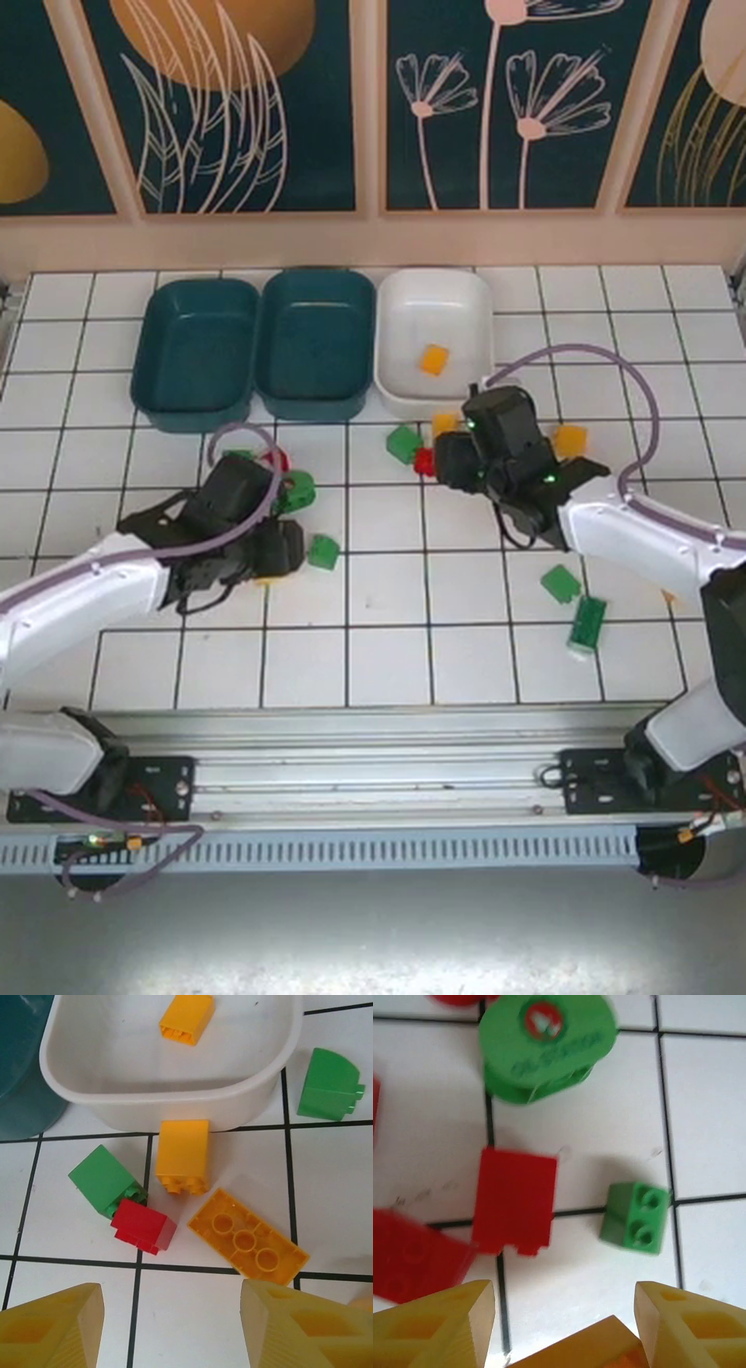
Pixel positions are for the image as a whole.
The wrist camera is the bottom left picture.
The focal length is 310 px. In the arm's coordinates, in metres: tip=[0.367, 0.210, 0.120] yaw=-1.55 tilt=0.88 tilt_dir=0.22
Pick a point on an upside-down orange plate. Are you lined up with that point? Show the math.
Upside-down orange plate: pixel (248, 1233)
Going straight down, the gripper lands at: (211, 1303)
Error right in the picture ≈ 0.027 m
Error up in the picture ≈ 0.037 m
Picture right, in the arm's axes = (cos(yaw), sin(yaw)) = (cos(-1.55), sin(-1.55)) = (0.021, -1.000)
Picture up, in the arm's axes = (-sin(yaw), cos(yaw)) = (1.000, 0.021)
Move = error right × picture right + error up × picture up = 0.027 × (0.021, -1.000) + 0.037 × (1.000, 0.021) = (0.038, -0.026) m
New position = tip + move = (0.367, 0.210) + (0.038, -0.026) = (0.405, 0.184) m
Distance to move = √(0.038² + (-0.026)²) = 0.046 m
Lined up (within 0.02 m)? 0.046 ≥ 0.02, so no
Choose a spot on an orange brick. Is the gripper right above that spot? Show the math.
Orange brick: pixel (184, 1154)
Going straight down, the gripper lands at: (211, 1303)
Error right in the picture ≈ -0.006 m
Error up in the picture ≈ 0.087 m
Picture right, in the arm's axes = (cos(yaw), sin(yaw)) = (cos(-1.55), sin(-1.55)) = (0.021, -1.000)
Picture up, in the arm's axes = (-sin(yaw), cos(yaw)) = (1.000, 0.021)
Move = error right × picture right + error up × picture up = -0.006 × (0.021, -1.000) + 0.087 × (1.000, 0.021) = (0.087, 0.008) m
New position = tip + move = (0.367, 0.210) + (0.087, 0.008) = (0.454, 0.218) m
Distance to move = √(0.087² + 0.008²) = 0.087 m
Lined up (within 0.02 m)? 0.087 ≥ 0.02, so no
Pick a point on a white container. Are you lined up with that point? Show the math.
White container: pixel (148, 1104)
Going straight down, the gripper lands at: (211, 1303)
Error right in the picture ≈ -0.020 m
Error up in the picture ≈ 0.105 m
Picture right, in the arm's axes = (cos(yaw), sin(yaw)) = (cos(-1.55), sin(-1.55)) = (0.021, -1.000)
Picture up, in the arm's axes = (-sin(yaw), cos(yaw)) = (1.000, 0.021)
Move = error right × picture right + error up × picture up = -0.020 × (0.021, -1.000) + 0.105 × (1.000, 0.021) = (0.105, 0.022) m
New position = tip + move = (0.367, 0.210) + (0.105, 0.022) = (0.472, 0.232) m
Distance to move = √(0.105² + 0.022²) = 0.107 m
Lined up (within 0.02 m)? 0.107 ≥ 0.02, so no
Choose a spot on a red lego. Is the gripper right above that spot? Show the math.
Red lego: pixel (142, 1225)
Going straight down, the gripper lands at: (211, 1303)
Error right in the picture ≈ -0.034 m
Error up in the picture ≈ 0.044 m
Picture right, in the arm's axes = (cos(yaw), sin(yaw)) = (cos(-1.55), sin(-1.55)) = (0.021, -1.000)
Picture up, in the arm's axes = (-sin(yaw), cos(yaw)) = (1.000, 0.021)
Move = error right × picture right + error up × picture up = -0.034 × (0.021, -1.000) + 0.044 × (1.000, 0.021) = (0.043, 0.035) m
New position = tip + move = (0.367, 0.210) + (0.043, 0.035) = (0.410, 0.245) m
Distance to move = √(0.043² + 0.035²) = 0.055 m
Lined up (within 0.02 m)? 0.055 ≥ 0.02, so no
